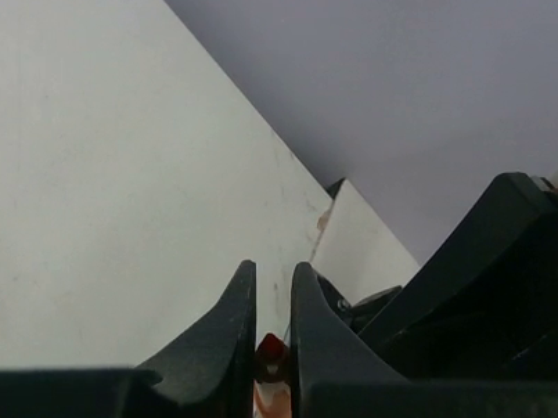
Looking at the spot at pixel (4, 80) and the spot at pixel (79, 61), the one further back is the spot at pixel (79, 61).
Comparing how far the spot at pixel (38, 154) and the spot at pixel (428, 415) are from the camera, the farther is the spot at pixel (38, 154).
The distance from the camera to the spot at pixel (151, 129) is 20.3 inches.
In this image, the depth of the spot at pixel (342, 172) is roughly 29.3 inches.
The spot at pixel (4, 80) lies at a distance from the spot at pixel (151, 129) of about 5.2 inches.
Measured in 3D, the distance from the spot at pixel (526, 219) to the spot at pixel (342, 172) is 23.0 inches.
